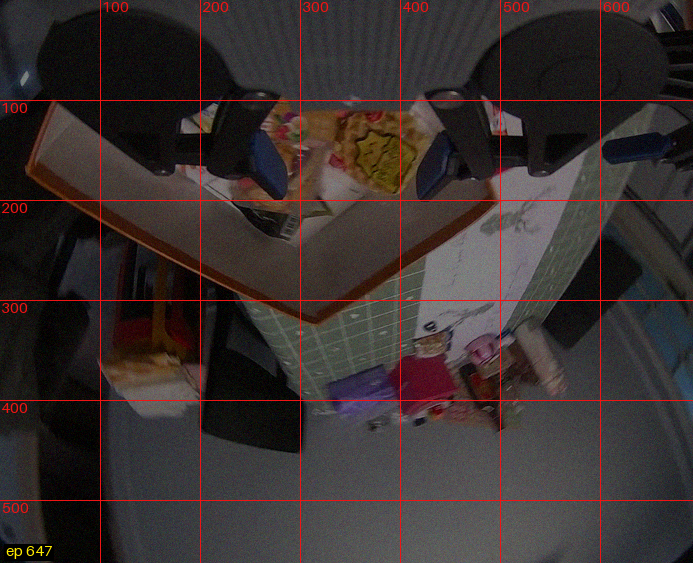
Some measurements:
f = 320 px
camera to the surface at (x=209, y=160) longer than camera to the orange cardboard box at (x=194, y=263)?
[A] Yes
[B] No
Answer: [B]
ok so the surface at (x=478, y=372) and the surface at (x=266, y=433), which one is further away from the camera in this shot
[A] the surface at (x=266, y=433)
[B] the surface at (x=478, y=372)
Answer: [B]
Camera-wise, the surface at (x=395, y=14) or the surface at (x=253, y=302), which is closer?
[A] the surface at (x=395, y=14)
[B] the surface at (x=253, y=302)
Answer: [A]
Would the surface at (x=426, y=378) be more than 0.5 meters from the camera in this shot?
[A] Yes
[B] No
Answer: [A]
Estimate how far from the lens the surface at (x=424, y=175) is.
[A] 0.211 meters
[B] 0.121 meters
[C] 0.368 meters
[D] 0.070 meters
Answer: [B]
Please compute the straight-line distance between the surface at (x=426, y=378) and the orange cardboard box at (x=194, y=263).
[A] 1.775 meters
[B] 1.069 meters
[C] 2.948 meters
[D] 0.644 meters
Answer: [D]
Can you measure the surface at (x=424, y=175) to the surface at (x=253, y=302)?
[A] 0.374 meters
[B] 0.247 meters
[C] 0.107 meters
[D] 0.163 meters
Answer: [A]
